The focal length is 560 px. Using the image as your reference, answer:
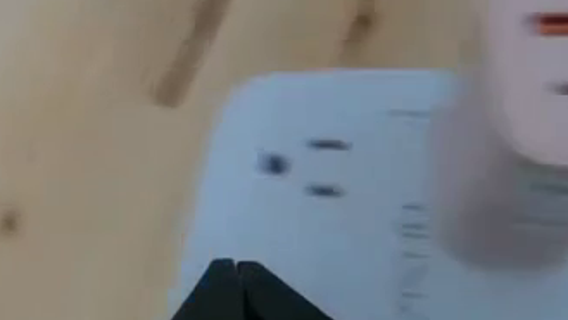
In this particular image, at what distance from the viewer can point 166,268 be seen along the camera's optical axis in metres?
0.170

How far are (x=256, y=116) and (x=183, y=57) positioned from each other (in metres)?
0.040

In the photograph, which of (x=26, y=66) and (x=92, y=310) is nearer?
(x=92, y=310)

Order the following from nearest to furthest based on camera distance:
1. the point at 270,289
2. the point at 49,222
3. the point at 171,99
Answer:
1. the point at 270,289
2. the point at 49,222
3. the point at 171,99

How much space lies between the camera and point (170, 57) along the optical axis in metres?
0.210

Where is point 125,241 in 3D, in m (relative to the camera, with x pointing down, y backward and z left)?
(0.026, -0.175, 0.051)

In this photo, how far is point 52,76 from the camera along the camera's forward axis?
209 mm

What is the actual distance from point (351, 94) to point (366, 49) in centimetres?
2.2

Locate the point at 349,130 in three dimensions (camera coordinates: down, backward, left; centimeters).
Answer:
(-0.9, -18.7, -2.0)

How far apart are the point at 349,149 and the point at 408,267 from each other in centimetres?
4.2

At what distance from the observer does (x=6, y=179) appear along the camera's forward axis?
0.615ft

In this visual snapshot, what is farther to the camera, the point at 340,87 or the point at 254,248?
the point at 340,87

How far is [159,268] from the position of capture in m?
0.170

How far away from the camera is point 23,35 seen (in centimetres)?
22.0

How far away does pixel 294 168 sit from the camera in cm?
18.1

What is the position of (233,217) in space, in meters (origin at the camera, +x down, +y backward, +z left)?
(0.018, -0.174, 0.016)

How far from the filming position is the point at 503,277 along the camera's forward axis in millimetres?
161

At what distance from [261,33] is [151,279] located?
10.0 centimetres

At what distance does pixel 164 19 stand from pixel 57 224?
3.59 inches

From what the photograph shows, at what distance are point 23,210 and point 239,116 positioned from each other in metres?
0.082

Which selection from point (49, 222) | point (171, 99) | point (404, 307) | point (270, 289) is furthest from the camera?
point (171, 99)

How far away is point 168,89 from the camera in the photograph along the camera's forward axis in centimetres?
20.3

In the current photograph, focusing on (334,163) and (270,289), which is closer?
(270,289)
